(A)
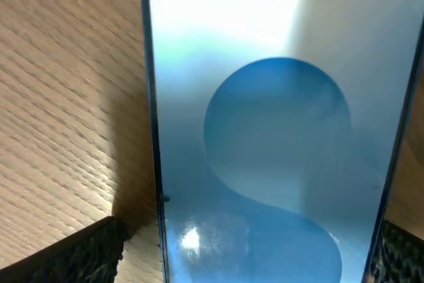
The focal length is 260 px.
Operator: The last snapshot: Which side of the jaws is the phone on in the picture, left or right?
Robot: Right.
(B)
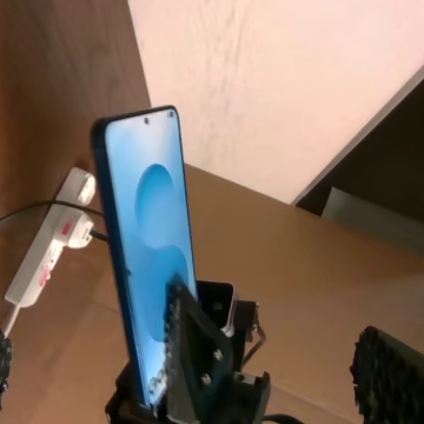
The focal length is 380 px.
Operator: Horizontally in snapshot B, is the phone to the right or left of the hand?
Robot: Left.
